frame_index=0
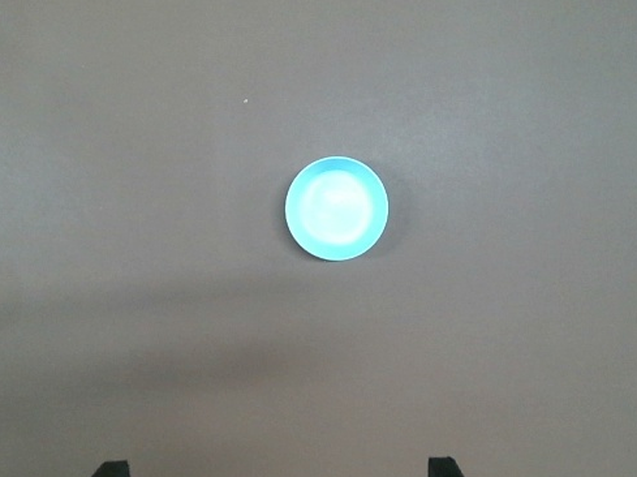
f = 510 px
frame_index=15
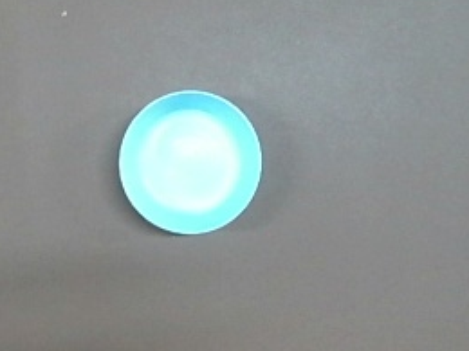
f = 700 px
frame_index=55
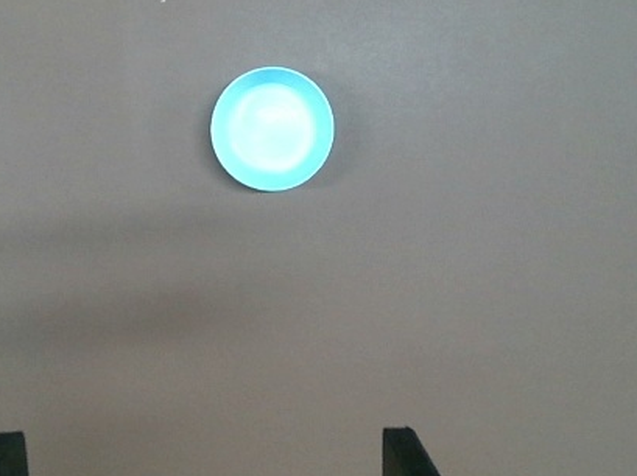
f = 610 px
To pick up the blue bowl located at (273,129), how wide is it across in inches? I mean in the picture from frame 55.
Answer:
4.9 in
